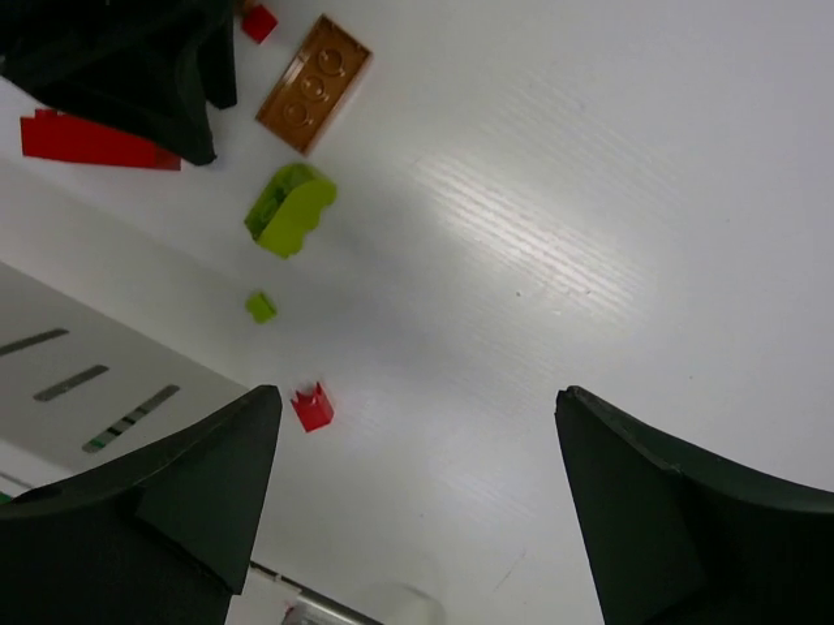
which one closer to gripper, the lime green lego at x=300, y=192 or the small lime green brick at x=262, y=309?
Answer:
The lime green lego.
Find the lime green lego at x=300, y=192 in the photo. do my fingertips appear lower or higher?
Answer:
Lower.
